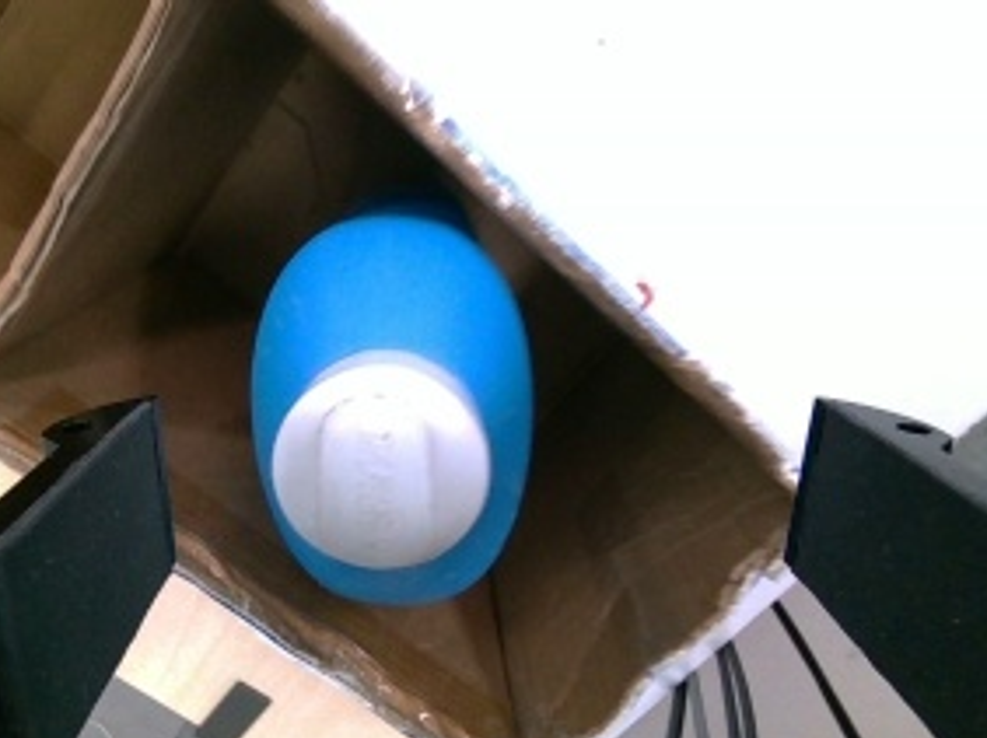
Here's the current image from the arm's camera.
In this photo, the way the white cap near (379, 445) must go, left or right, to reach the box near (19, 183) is left.
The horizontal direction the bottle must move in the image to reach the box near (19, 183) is left.
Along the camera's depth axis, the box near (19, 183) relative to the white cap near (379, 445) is farther.
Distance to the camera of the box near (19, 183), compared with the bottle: farther.
